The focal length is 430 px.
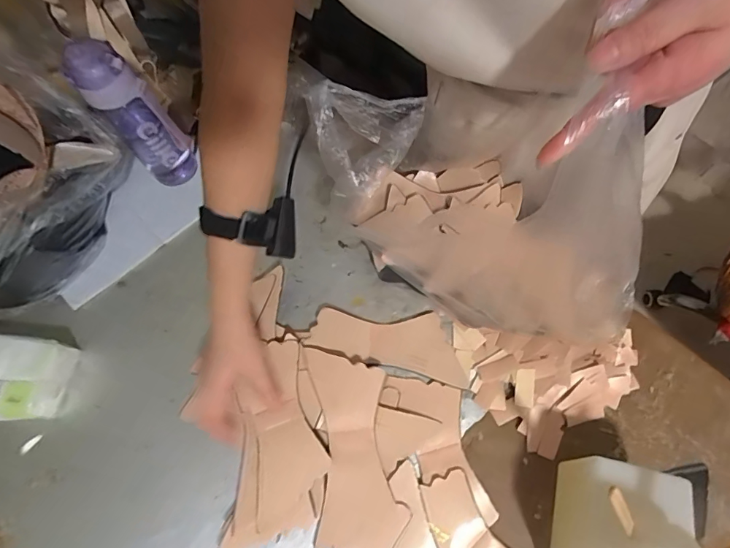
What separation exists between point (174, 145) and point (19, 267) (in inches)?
9.79

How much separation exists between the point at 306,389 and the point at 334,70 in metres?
1.07

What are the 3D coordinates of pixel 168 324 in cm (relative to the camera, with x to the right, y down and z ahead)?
(-28.0, 7.3, 65.3)

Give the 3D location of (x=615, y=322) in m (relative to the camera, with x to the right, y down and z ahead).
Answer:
(0.298, 0.058, 0.489)

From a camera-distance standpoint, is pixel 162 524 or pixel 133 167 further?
pixel 133 167

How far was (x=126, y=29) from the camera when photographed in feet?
2.36

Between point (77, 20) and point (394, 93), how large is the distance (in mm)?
926

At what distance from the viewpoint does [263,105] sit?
0.42 metres

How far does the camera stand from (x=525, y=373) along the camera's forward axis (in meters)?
0.55

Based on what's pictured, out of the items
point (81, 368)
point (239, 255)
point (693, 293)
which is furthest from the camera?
point (693, 293)

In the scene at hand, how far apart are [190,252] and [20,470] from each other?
13.06 inches

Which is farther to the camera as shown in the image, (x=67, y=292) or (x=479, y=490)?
(x=67, y=292)

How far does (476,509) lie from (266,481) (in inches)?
9.75

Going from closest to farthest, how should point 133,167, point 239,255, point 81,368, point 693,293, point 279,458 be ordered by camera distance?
point 239,255 < point 279,458 < point 81,368 < point 133,167 < point 693,293

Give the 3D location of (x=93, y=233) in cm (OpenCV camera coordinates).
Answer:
(-39.5, -5.9, 67.3)

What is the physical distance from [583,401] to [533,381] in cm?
6.8

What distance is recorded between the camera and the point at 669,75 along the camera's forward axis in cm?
22.6

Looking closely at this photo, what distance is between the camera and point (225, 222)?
462 mm

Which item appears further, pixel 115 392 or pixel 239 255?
pixel 115 392

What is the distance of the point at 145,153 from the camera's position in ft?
2.10

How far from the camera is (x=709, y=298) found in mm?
1294

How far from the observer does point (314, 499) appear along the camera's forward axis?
0.51m

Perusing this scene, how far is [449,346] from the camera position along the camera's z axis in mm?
589
